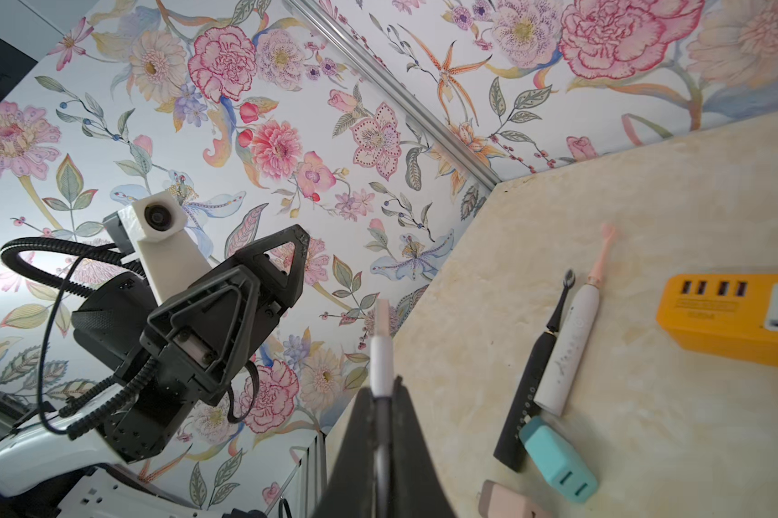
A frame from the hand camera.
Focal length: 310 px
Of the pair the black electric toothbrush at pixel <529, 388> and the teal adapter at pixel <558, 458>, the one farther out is the black electric toothbrush.
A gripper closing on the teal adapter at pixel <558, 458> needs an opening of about 33 millimetres.
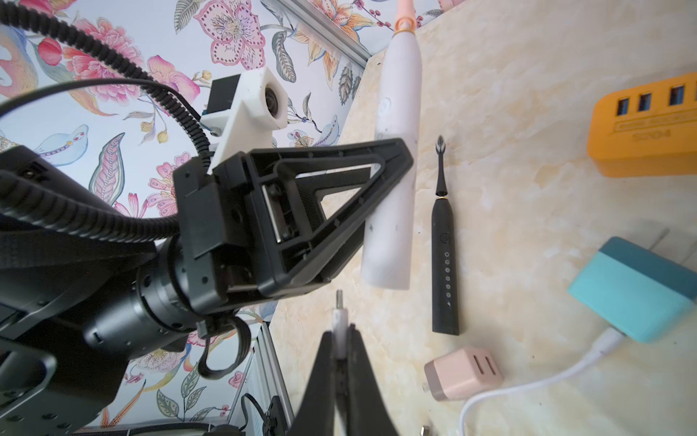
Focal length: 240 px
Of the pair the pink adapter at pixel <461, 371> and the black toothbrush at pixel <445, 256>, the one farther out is the black toothbrush.
